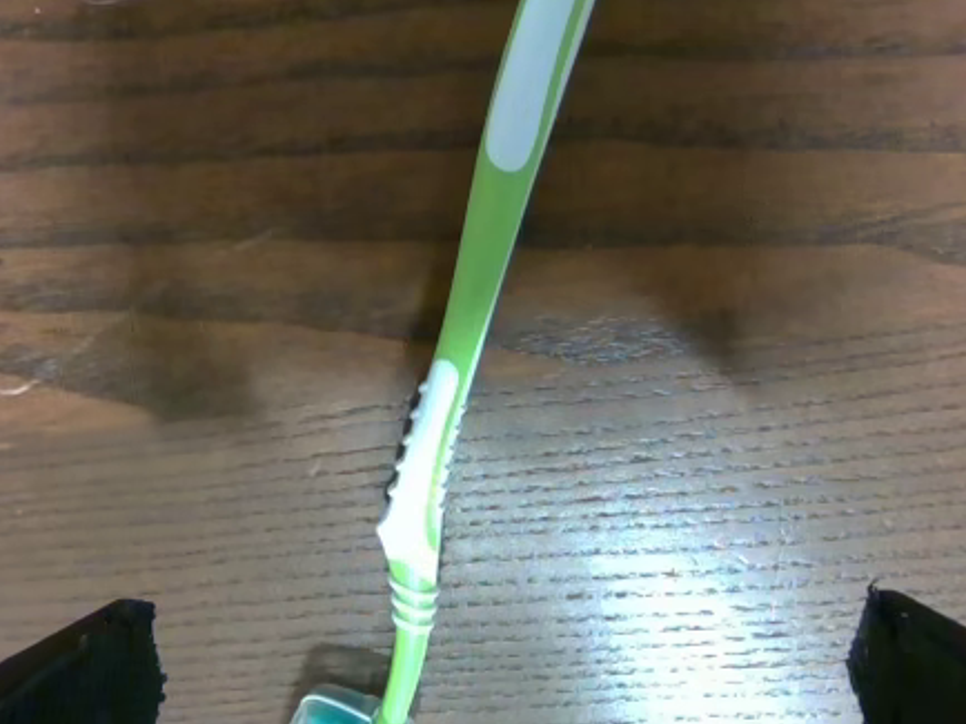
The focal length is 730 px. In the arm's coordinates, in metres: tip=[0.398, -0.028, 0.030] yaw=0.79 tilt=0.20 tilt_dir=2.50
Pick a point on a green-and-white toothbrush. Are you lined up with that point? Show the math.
Green-and-white toothbrush: pixel (412, 531)
Going straight down, the gripper lands at: (493, 507)
Error right in the image ~ -0.013 m
Error up in the image ~ 0.001 m
Image right, in the arm's axes = (cos(yaw), sin(yaw)) = (cos(0.79), sin(0.79)) = (0.704, 0.710)
Image up, in the arm's axes = (-sin(yaw), cos(yaw)) = (-0.710, 0.704)
Move = error right * image right + error up * image up = -0.013 * (0.704, 0.710) + 0.001 * (-0.710, 0.704) = (-0.010, -0.009) m
New position = tip + move = (0.398, -0.028) + (-0.010, -0.009) = (0.388, -0.037) m
Length of the move = sqrt((-0.010)**2 + (-0.009)**2) = 0.013 m
Lined up (within 0.02 m)? 0.013 < 0.02, so yes
